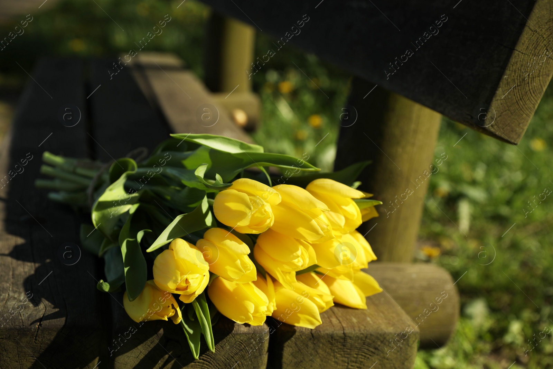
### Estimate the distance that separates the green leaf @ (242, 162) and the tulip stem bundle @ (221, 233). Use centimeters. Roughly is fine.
9 centimeters

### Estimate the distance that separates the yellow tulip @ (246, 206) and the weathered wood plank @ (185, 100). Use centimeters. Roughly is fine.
67 centimeters

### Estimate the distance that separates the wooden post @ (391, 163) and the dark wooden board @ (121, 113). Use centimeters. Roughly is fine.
49 centimeters

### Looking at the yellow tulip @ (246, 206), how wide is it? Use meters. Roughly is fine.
0.05 meters

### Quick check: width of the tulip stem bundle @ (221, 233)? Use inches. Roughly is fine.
8 inches

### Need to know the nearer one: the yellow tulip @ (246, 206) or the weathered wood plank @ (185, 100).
the yellow tulip

